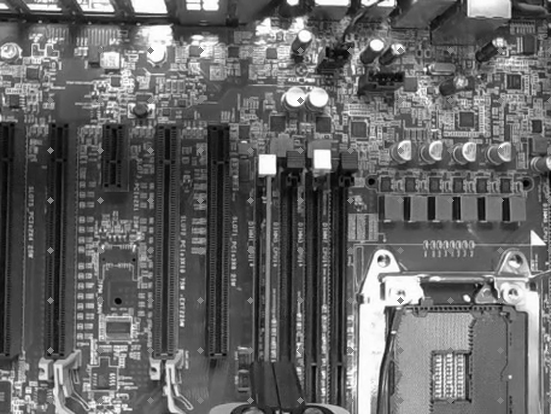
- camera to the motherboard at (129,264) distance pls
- approx. 7.4 inches
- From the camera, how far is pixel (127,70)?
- approx. 7.5 inches
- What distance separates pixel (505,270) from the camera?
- approx. 8.2 inches
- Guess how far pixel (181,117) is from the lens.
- approx. 7.6 inches
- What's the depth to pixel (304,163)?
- approx. 7.7 inches
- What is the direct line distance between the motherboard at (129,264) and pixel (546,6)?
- approx. 8.1 inches
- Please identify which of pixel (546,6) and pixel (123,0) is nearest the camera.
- pixel (123,0)
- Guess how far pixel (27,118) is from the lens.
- approx. 7.2 inches
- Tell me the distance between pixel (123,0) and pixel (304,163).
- approx. 3.7 inches
